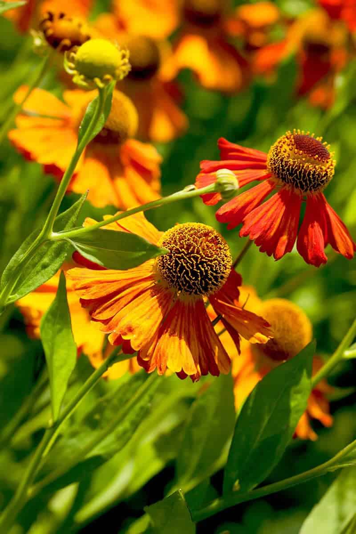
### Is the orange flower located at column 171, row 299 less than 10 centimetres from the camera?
No

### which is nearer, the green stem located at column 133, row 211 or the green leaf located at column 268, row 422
The green stem is closer to the camera.

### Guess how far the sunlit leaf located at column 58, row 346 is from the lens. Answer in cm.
About 28.7 centimetres.

